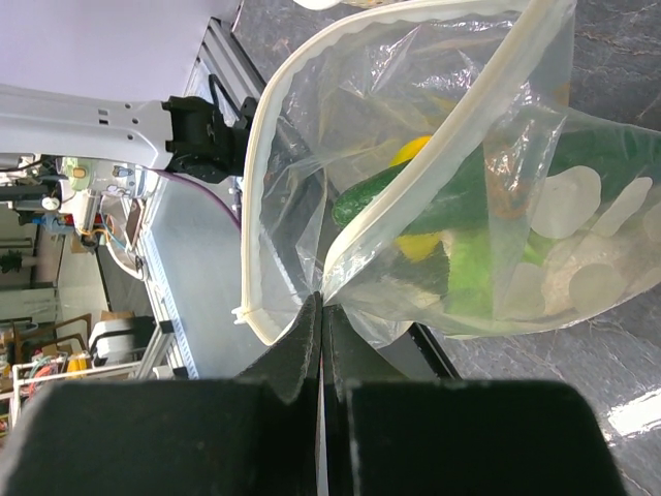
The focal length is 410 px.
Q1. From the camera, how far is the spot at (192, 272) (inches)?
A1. Maybe 30.0in.

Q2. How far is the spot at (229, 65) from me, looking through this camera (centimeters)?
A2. That's 64.2cm.

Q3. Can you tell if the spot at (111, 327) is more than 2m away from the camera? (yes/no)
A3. Yes

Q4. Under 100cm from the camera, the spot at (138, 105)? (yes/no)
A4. Yes

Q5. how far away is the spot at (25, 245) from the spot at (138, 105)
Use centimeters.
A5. The distance is about 556.8cm.

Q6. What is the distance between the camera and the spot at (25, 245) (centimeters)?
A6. The camera is 479.5cm from the spot at (25, 245).

